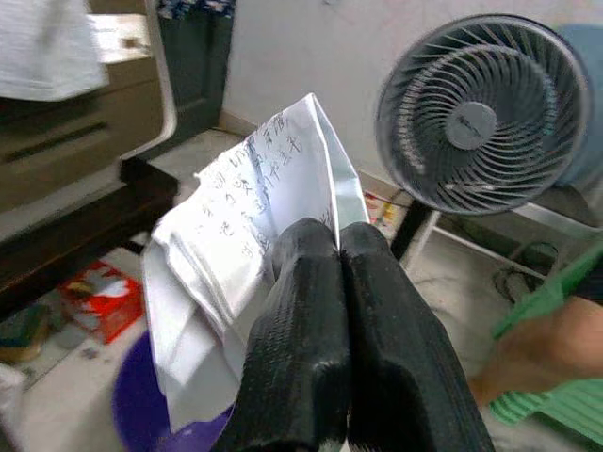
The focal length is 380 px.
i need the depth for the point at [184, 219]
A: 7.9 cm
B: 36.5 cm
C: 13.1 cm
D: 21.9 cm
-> C
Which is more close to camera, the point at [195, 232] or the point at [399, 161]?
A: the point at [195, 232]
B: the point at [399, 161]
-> A
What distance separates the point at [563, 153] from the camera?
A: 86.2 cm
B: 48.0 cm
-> B
